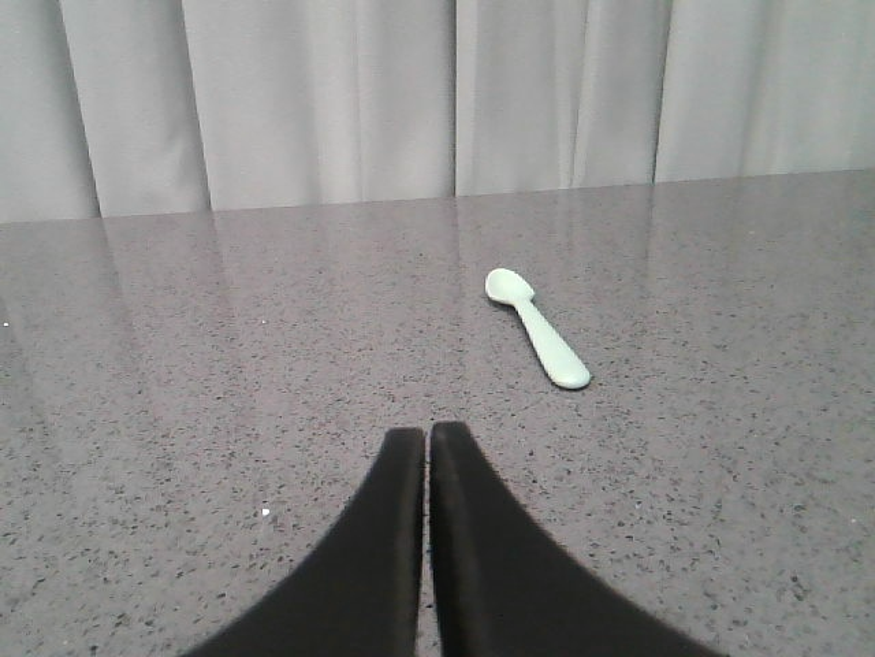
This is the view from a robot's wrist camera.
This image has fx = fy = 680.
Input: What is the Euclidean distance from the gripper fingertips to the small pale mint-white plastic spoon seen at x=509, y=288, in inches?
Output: about 14.6 inches
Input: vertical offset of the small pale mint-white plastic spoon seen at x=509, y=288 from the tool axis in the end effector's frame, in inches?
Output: down: 3.8 inches
